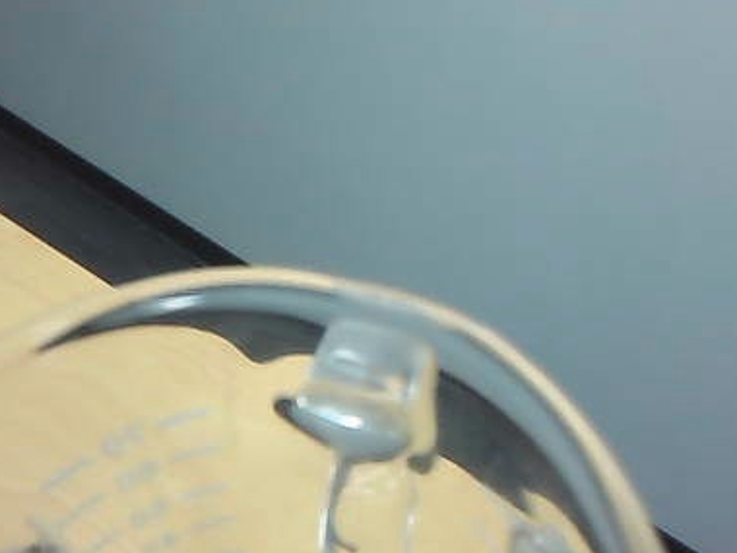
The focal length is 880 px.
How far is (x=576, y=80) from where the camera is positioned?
4.829 feet

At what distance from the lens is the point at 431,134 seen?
1.614m

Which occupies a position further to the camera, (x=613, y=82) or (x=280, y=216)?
(x=280, y=216)

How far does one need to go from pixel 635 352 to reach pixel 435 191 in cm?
48.4

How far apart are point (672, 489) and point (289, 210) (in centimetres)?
94.6

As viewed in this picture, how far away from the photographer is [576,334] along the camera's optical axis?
1.708 metres

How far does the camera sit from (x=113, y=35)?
1.780m

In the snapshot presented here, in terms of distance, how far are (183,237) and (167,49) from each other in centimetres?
42.4

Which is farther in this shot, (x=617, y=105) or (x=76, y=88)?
(x=76, y=88)

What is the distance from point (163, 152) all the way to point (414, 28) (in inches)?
25.31

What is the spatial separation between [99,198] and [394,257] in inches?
28.65

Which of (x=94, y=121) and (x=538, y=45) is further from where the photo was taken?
(x=94, y=121)

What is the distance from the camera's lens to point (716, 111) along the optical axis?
142.0 cm

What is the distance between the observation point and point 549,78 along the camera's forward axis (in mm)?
1486

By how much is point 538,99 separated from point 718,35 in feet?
0.994

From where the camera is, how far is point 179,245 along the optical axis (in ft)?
6.434

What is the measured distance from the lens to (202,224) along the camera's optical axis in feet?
6.288

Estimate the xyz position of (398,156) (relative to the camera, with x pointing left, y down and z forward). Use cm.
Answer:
(-5.7, -22.8, 165.9)

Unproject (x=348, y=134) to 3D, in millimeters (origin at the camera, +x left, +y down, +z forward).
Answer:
(39, -272, 1676)

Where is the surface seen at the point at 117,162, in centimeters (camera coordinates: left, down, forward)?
(55.3, -25.2, 193.1)

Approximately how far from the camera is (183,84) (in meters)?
1.763
